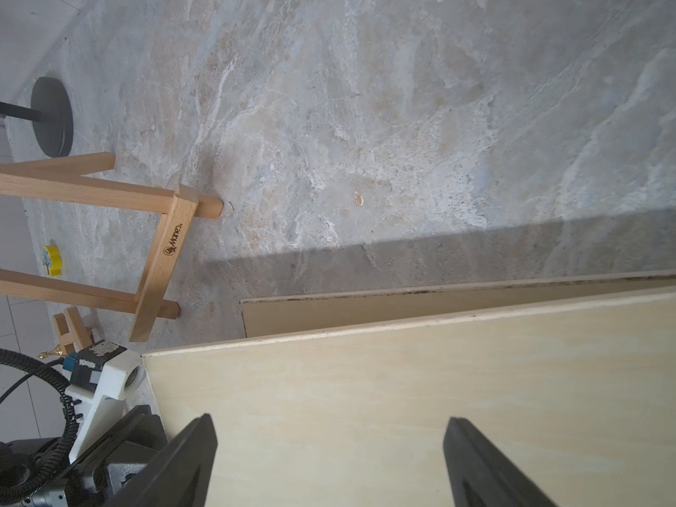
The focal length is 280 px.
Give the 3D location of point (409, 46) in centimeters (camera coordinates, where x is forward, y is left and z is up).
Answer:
(21.0, -5.0, 13.7)

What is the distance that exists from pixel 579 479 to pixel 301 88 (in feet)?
1.06

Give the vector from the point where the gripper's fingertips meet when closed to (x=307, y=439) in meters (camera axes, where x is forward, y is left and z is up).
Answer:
(0.139, 0.023, -0.091)

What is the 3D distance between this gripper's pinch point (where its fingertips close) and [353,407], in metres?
0.14

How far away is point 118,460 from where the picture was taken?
0.24 metres

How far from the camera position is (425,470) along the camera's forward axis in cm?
20.3

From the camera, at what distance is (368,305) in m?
0.24

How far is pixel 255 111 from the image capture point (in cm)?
28.0

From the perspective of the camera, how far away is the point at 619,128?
6.50 inches

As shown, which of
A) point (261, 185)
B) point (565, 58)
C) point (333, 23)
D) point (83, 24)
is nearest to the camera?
point (565, 58)

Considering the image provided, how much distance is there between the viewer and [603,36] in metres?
0.17

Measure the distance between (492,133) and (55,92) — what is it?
24.47 inches

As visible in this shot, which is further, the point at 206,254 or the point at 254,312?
the point at 206,254

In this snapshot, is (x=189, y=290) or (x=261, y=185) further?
(x=189, y=290)

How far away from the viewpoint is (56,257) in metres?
0.54

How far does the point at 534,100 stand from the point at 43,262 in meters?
0.83

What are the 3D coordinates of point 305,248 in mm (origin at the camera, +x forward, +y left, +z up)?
(268, 31, 4)

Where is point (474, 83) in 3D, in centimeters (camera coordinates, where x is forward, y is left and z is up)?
(19.4, -8.9, 10.3)

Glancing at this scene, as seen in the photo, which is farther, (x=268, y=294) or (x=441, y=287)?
(x=268, y=294)

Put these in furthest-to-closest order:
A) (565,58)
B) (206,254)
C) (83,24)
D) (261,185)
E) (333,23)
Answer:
(83,24) → (206,254) → (261,185) → (333,23) → (565,58)

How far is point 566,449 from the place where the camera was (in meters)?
0.17

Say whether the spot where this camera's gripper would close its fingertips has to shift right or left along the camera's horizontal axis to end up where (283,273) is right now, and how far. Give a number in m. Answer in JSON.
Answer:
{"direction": "left", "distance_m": 0.053}

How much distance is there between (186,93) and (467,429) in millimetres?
382

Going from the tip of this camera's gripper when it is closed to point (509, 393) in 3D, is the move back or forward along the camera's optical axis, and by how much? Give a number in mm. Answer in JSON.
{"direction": "forward", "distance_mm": 87}

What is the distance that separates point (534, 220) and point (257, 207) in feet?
0.76

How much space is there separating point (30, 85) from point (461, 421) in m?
0.79

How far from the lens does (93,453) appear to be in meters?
0.24
